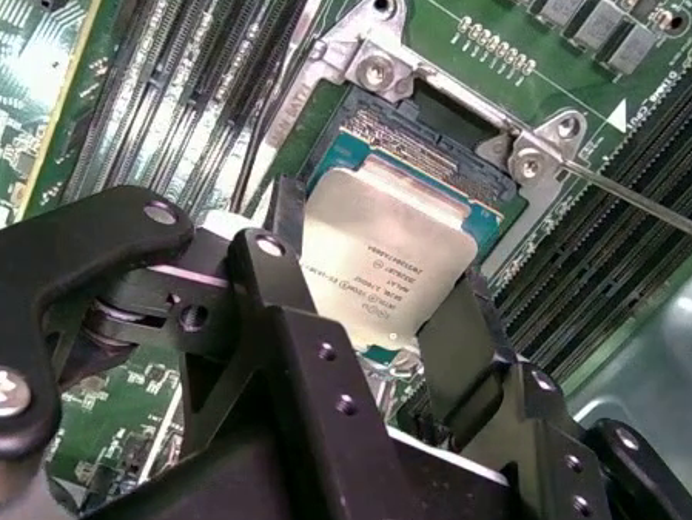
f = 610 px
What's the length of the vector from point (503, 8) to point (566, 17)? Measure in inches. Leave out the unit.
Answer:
0.6
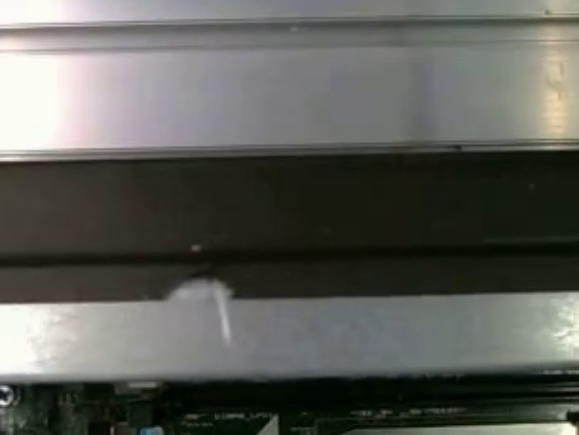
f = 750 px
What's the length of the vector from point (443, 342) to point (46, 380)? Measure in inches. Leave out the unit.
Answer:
1.3
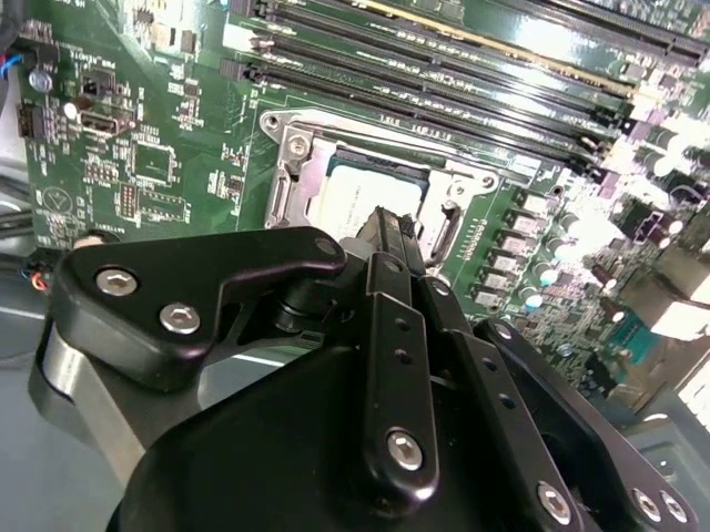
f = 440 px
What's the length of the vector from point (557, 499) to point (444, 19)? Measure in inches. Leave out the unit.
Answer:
6.0
